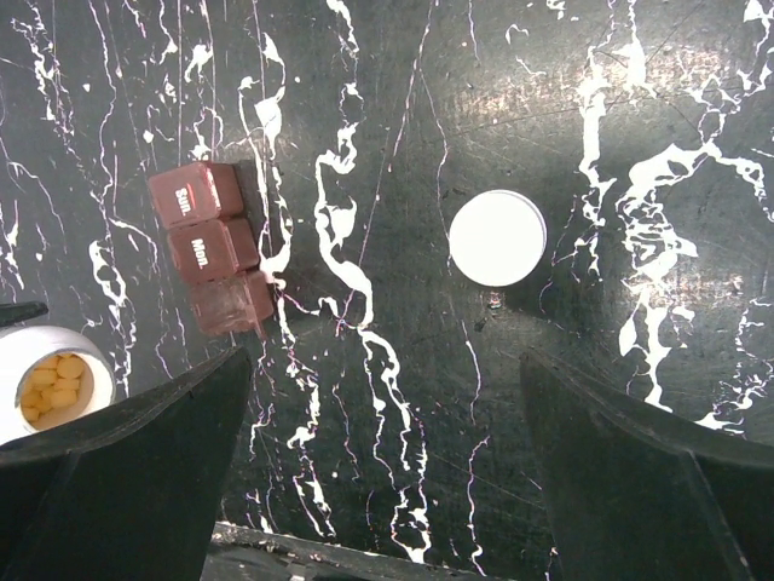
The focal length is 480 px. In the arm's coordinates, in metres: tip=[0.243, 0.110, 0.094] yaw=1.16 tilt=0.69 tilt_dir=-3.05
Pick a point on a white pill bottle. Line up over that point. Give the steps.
White pill bottle: at (26, 345)
Spot straight below the gripper: (449, 294)
Error right in the picture: about -0.138 m
Error up in the picture: about -0.009 m
Picture right, in the arm's axes = (cos(yaw), sin(yaw)) = (cos(1.16), sin(1.16)) = (0.399, 0.917)
Picture up, in the arm's axes = (-sin(yaw), cos(yaw)) = (-0.917, 0.399)
Move = error right * picture right + error up * picture up = -0.138 * (0.399, 0.917) + (-0.009) * (-0.917, 0.399) = (-0.047, -0.130) m
New position = tip + move = (0.243, 0.110) + (-0.047, -0.130) = (0.196, -0.020) m
Distance to move = sqrt((-0.047)^2 + (-0.130)^2) = 0.138 m
Lined up before moving (within 0.02 m)? 0.138 >= 0.02, so no
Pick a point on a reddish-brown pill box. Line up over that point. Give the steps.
Reddish-brown pill box: at (195, 193)
Spot straight below the gripper: (449, 294)
Error right in the picture: about -0.122 m
Error up in the picture: about 0.045 m
Picture right, in the arm's axes = (cos(yaw), sin(yaw)) = (cos(1.16), sin(1.16)) = (0.399, 0.917)
Picture up, in the arm's axes = (-sin(yaw), cos(yaw)) = (-0.917, 0.399)
Move = error right * picture right + error up * picture up = -0.122 * (0.399, 0.917) + 0.045 * (-0.917, 0.399) = (-0.090, -0.094) m
New position = tip + move = (0.243, 0.110) + (-0.090, -0.094) = (0.153, 0.016) m
Distance to move = sqrt((-0.090)^2 + (-0.094)^2) = 0.130 m
Lined up before moving (within 0.02 m)? 0.130 >= 0.02, so no
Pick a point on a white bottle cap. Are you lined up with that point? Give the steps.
White bottle cap: at (498, 229)
Spot straight below the gripper: (449, 294)
Error right in the picture: about 0.023 m
Error up in the picture: about 0.033 m
Picture right, in the arm's axes = (cos(yaw), sin(yaw)) = (cos(1.16), sin(1.16)) = (0.399, 0.917)
Picture up, in the arm's axes = (-sin(yaw), cos(yaw)) = (-0.917, 0.399)
Move = error right * picture right + error up * picture up = 0.023 * (0.399, 0.917) + 0.033 * (-0.917, 0.399) = (-0.021, 0.034) m
New position = tip + move = (0.243, 0.110) + (-0.021, 0.034) = (0.222, 0.144) m
Distance to move = sqrt((-0.021)^2 + 0.034^2) = 0.040 m
Lined up (within 0.02 m)? 0.040 >= 0.02, so no
